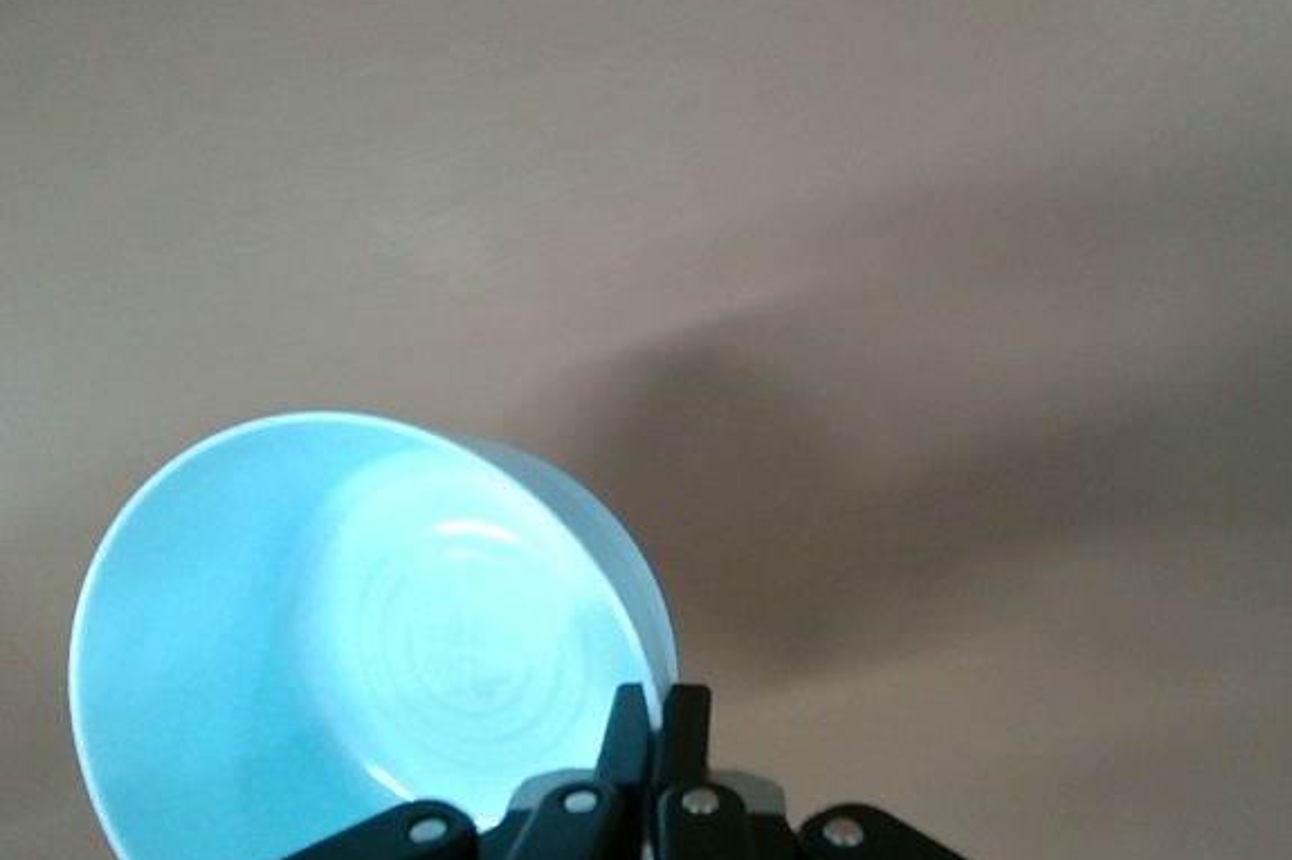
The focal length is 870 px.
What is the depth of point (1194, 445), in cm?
24.7
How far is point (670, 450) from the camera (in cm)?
27.2
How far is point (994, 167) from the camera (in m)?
0.237
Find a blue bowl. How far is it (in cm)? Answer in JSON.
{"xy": [347, 614], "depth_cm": 20.2}
